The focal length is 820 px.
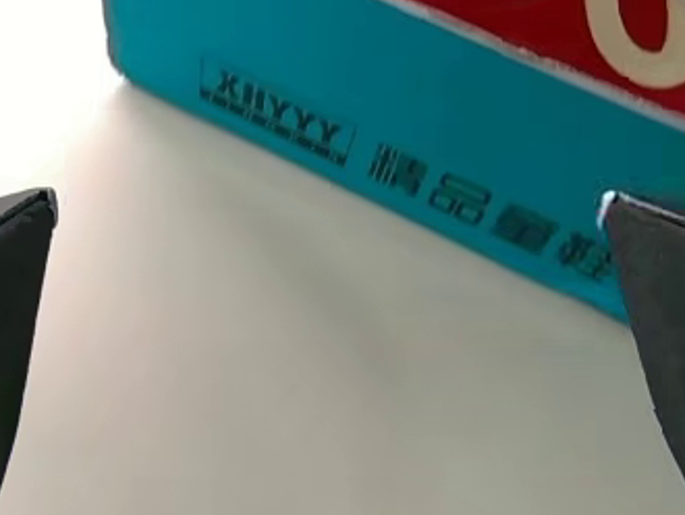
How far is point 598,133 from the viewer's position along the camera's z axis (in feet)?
0.655

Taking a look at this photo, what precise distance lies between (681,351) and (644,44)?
17.4cm

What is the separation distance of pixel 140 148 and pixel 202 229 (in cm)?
3.7

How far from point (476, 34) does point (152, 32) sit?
0.101 m

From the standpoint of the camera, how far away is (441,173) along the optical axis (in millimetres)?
235

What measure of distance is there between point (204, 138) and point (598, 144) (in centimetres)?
12.4

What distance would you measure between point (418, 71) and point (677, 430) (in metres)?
0.136

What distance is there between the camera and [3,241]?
8.0 centimetres

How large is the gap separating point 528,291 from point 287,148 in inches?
3.35

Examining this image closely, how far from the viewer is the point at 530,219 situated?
0.773 feet

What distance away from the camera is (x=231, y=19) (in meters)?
0.219

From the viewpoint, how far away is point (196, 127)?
0.266 meters

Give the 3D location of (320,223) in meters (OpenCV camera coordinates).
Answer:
(-0.007, -0.011, 0.256)

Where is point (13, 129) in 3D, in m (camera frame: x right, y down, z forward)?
(-0.109, -0.042, 0.261)

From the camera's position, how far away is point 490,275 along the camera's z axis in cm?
25.7

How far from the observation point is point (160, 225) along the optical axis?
0.812 ft

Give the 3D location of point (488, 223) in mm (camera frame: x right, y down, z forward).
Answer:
(41, -10, 244)

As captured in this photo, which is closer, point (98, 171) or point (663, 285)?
point (663, 285)

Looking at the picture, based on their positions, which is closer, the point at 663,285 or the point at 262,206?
the point at 663,285

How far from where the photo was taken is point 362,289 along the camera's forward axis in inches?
9.74
